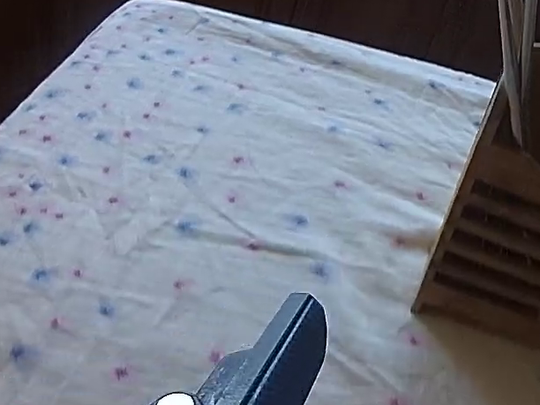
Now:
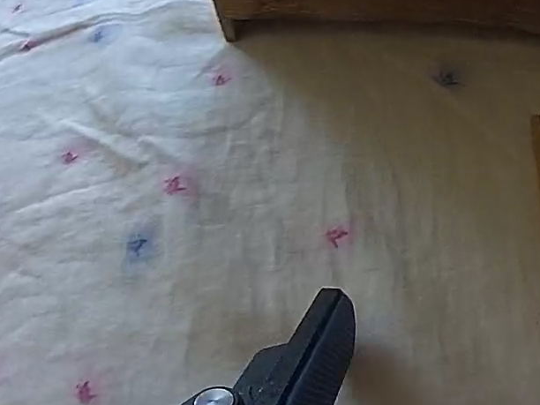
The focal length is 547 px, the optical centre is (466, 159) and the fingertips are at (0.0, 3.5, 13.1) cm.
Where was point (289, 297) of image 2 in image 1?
out of view
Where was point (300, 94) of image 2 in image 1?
[465, 368]
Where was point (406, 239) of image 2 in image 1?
out of view
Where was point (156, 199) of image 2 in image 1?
out of view
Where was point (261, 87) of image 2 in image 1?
[441, 355]
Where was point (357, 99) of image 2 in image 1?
[497, 380]
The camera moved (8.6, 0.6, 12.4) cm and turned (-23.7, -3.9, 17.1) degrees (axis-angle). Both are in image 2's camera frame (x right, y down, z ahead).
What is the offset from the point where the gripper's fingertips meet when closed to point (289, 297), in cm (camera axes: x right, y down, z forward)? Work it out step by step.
In image 1: out of view, so can't triangulate
Depth by eye ≈ 12.8 cm
Right of the camera ≈ -4.4 cm
Down from the camera ≈ 3.4 cm
Offset = (right, down, depth) − fingertips = (-4.4, 3.4, 12.8) − (0.0, 3.5, 13.1) = (-4.4, -0.1, -0.3) cm
Would closing now pinch that exact spot? maybe
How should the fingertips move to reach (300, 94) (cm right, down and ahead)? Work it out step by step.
In image 1: (465, 368)
Lens distortion: large, but it mostly cancels out here
With the camera's turn undone = (465, 368) rotated by (23.7, 3.9, -17.1) degrees = (526, 122)
Disparity in x = 526 − 300 = 226 px
Pixels from centre = 526 − 466 = 60 px
Depth = (focal length × move right − pixels from centre × move ahead) ÷ disparity = (547 × 8.6 − 60 × 12.4) ÷ 226 = (4704.2 − 744) ÷ 226 = 3960.2 ÷ 226 = 17.5 cm
Right of the camera ≈ -5.5 cm
Down from the camera ≈ -2.1 cm
Offset = (right, down, depth) − fingertips = (-5.5, -2.1, 17.5) − (0.0, 3.5, 13.1) = (-5.5, -5.6, 4.4) cm
Would closing now pinch that exact spot? no
